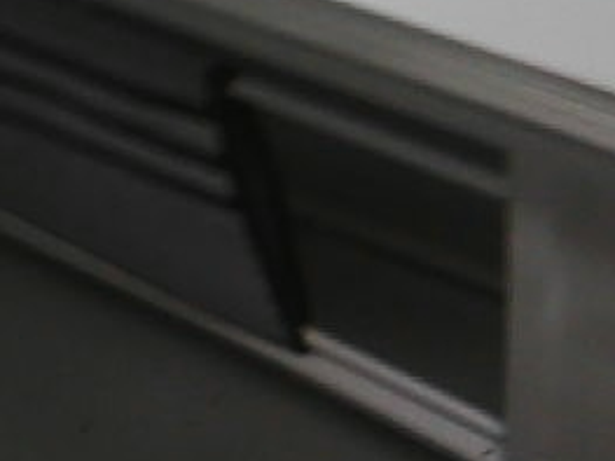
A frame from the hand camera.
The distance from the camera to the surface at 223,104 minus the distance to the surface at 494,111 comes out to 17 cm.
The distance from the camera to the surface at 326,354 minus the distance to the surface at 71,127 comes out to 10 cm.
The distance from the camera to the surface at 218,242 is 66 cm.
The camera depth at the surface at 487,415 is 70 cm.
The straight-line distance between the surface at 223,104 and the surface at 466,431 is 30 cm.
